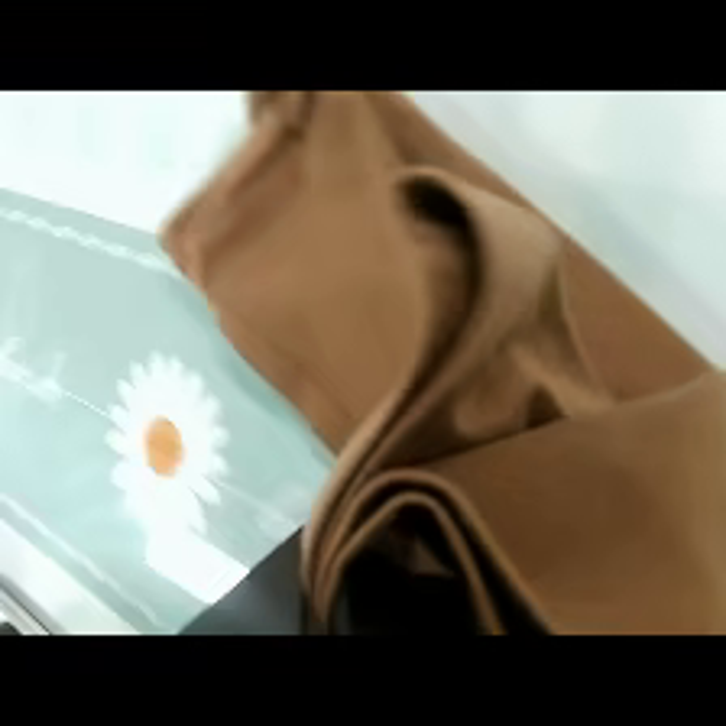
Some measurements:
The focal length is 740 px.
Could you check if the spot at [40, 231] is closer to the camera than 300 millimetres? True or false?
false
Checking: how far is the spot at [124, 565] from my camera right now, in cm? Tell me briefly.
From the lens, the spot at [124, 565] is about 55.1 centimetres away.
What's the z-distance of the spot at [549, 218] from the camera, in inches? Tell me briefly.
The spot at [549, 218] sits 13.3 inches from the camera.
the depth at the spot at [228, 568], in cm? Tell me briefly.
The distance between the lens and the spot at [228, 568] is 47.9 centimetres.
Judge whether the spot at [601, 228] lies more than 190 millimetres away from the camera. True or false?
true
